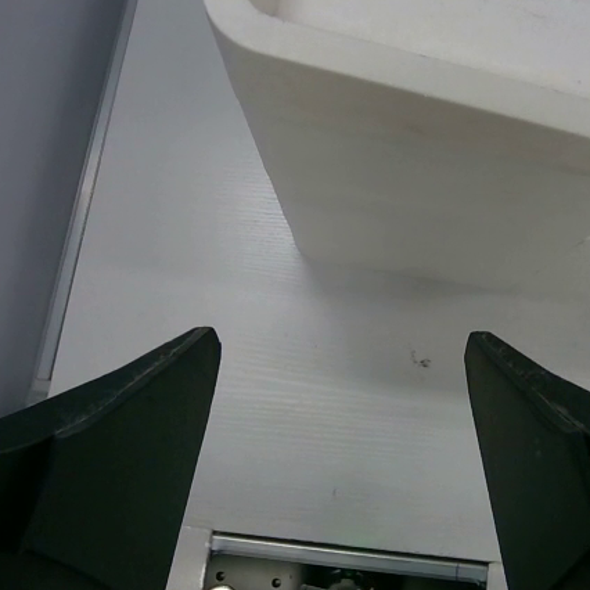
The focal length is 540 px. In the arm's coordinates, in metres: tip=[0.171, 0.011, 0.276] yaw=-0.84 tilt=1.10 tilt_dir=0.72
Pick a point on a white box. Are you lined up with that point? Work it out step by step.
White box: at (460, 103)
Spot straight below the gripper: (347, 375)
Offset right in the picture ≈ 0.038 m
Offset up in the picture ≈ 0.079 m
Picture right, in the arm's axes = (cos(yaw), sin(yaw)) = (cos(-0.84), sin(-0.84)) = (0.667, -0.745)
Picture up, in the arm's axes = (-sin(yaw), cos(yaw)) = (0.745, 0.667)
Move = offset right × picture right + offset up × picture up = 0.038 × (0.667, -0.745) + 0.079 × (0.745, 0.667) = (0.084, 0.024) m
Target = tip + move = (0.171, 0.011) + (0.084, 0.024) = (0.255, 0.035) m
Distance to move = √(0.084² + 0.024²) = 0.087 m
Lined up (within 0.02 m)? 0.087 ≥ 0.02, so no
